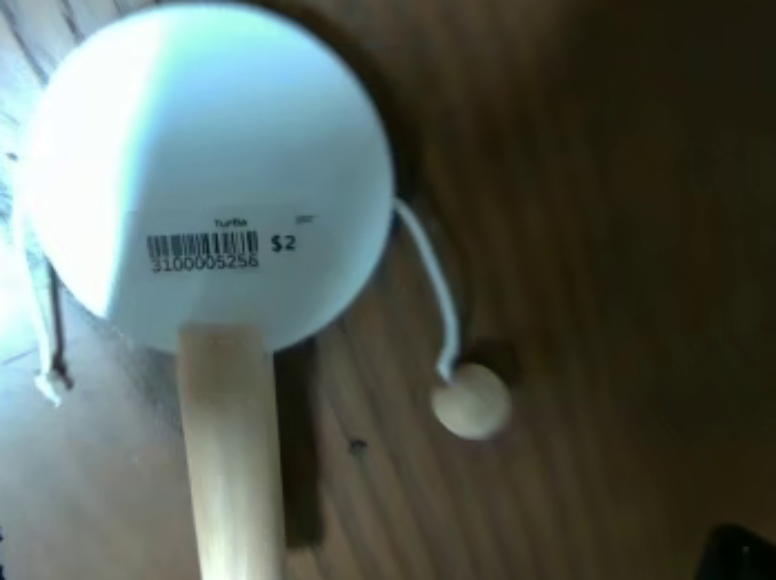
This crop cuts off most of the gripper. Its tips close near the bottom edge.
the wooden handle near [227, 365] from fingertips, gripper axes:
0.016 m left / 0.016 m up / 0.024 m forward
